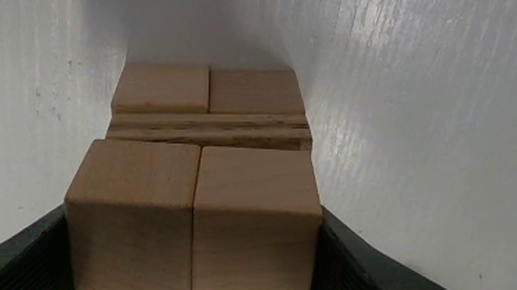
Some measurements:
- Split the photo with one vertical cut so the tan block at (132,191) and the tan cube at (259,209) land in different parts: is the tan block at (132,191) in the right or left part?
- Left
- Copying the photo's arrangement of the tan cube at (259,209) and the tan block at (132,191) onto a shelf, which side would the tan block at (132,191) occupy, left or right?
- Left
